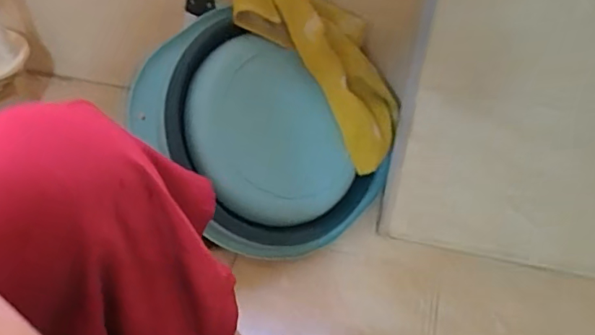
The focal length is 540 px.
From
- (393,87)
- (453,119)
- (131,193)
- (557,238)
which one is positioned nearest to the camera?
(131,193)

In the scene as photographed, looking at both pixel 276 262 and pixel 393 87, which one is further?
pixel 393 87

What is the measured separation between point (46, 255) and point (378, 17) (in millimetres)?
737

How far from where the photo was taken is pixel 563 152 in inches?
26.34

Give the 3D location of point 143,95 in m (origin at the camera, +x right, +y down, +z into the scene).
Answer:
(-0.234, -0.109, 0.808)

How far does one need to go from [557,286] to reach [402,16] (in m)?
0.465

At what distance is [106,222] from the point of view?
0.312 metres

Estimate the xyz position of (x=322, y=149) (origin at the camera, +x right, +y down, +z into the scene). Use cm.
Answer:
(3.5, -2.6, 79.1)

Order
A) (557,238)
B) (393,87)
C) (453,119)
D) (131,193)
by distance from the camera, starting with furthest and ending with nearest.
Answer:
1. (393,87)
2. (557,238)
3. (453,119)
4. (131,193)

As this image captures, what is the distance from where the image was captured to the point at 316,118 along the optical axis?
795mm

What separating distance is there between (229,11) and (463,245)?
0.483 m

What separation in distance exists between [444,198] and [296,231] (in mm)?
211

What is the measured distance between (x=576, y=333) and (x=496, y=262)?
0.458 ft

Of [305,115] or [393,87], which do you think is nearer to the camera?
[305,115]

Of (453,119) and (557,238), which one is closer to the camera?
(453,119)

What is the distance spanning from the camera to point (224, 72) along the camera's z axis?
30.69 inches

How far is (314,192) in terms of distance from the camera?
0.771 metres

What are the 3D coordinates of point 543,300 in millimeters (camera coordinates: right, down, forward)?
(326, 178, 744)

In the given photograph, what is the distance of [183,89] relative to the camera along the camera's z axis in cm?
80.4

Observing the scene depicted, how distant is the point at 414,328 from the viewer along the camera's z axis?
73.8cm

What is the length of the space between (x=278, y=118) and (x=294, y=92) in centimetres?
4.4

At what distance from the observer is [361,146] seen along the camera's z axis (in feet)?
2.665

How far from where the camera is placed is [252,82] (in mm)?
782
